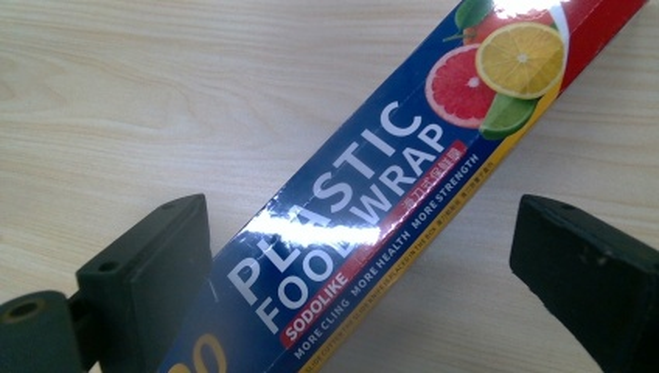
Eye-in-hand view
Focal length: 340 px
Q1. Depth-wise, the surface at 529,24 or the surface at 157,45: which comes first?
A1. surface at 529,24

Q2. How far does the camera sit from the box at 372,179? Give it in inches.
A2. 4.5

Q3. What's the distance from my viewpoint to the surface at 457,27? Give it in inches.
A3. 4.7

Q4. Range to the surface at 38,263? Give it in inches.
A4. 7.2

